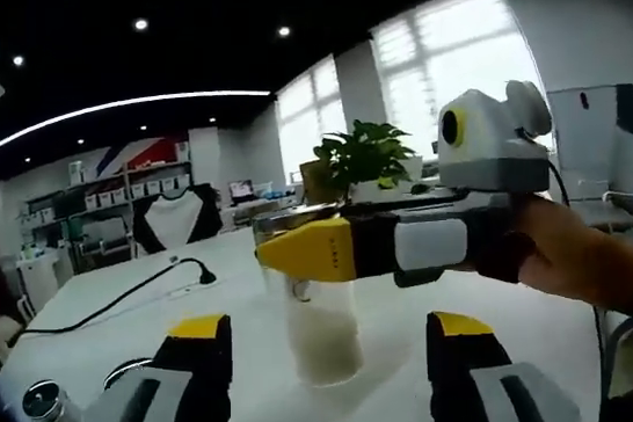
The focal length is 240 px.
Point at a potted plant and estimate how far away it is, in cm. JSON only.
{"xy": [363, 159], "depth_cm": 87.7}
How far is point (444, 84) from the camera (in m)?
1.99
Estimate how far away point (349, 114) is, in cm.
293.2
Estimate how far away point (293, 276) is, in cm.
10.8
